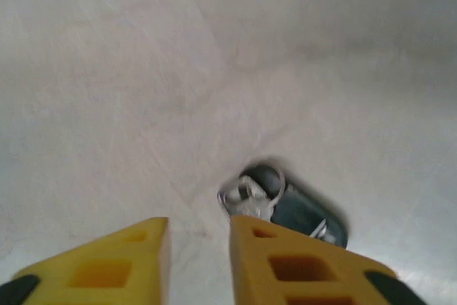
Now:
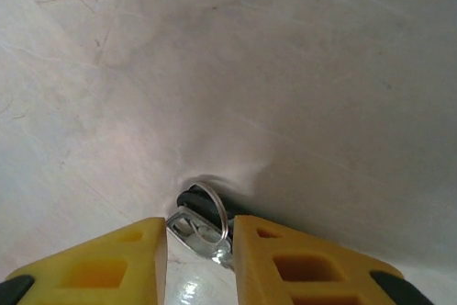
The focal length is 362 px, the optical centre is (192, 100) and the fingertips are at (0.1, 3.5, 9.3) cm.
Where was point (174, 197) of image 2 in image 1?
[237, 171]
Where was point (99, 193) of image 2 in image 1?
[161, 164]
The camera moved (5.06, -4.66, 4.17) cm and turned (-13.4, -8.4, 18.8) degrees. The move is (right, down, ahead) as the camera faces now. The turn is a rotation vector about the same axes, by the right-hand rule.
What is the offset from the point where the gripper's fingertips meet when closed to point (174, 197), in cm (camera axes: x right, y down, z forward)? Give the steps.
In image 1: (237, 171)
Lens distortion: small
Corrected for the turn = (237, 171) rotated by (13.4, 8.4, -18.8) degrees = (298, 60)
Shift in y = 60 - 197 = -137 px
Pixels from centre = 60 - 100 = -40 px
Depth = (focal length × move down - pixels from centre × move ahead) / shift = (362 × (-4.66) - (-40) × 4.17) / (-137) = (-1686.92 - (-166.8)) / (-137) = -1520.12 / (-137) = 11.1 cm
Right of the camera = (x - centre x) × depth / focal length = (174 - 192) × 11.1 / 362 = -0.6 cm
Down from the camera = (y - centre y) × depth / focal length = (197 - 100) × 11.1 / 362 = 3.0 cm
Offset = (right, down, depth) - fingertips = (-0.6, 3.0, 11.1) - (0.1, 3.5, 9.3) = (-0.7, -0.5, 1.8) cm
Between the fingers? no
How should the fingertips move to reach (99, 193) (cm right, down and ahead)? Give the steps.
In image 1: (161, 164)
Lens distortion: small
Corrected for the turn = (161, 164) rotated by (13.4, 8.4, -18.8) degrees = (222, 78)
Shift in x = 222 - 99 = 123 px
Pixels from centre = 222 - 192 = 30 px
Depth = (focal length × move right - pixels from centre × move ahead) / shift = (362 × 5.06 - 30 × 4.17) / 123 = (1831.72 - 125.1) / 123 = 1706.62 / 123 = 13.9 cm
Right of the camera = (x - centre x) × depth / focal length = (99 - 192) × 13.9 / 362 = -3.6 cm
Down from the camera = (y - centre y) × depth / focal length = (193 - 100) × 13.9 / 362 = 3.6 cm
Offset = (right, down, depth) - fingertips = (-3.6, 3.6, 13.9) - (0.1, 3.5, 9.3) = (-3.7, 0.1, 4.6) cm
Between the fingers? no
